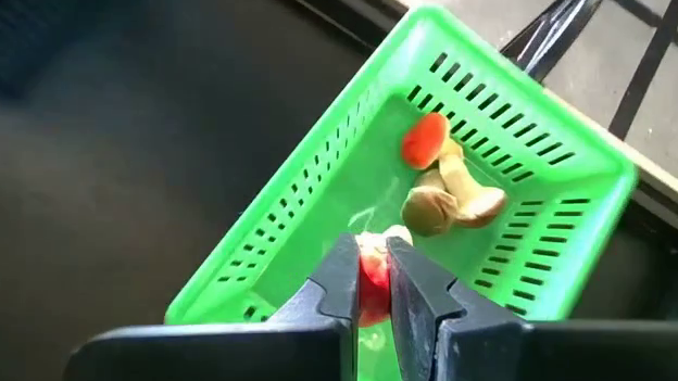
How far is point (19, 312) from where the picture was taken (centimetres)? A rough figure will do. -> Roughly 16 cm.
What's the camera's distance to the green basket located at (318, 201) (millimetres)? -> Estimated at 180 mm.
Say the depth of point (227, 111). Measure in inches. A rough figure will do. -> Its depth is about 7 in.
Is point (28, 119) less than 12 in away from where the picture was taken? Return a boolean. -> true
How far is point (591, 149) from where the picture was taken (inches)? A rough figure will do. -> The depth is 6 in.
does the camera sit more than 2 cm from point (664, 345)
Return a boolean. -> true
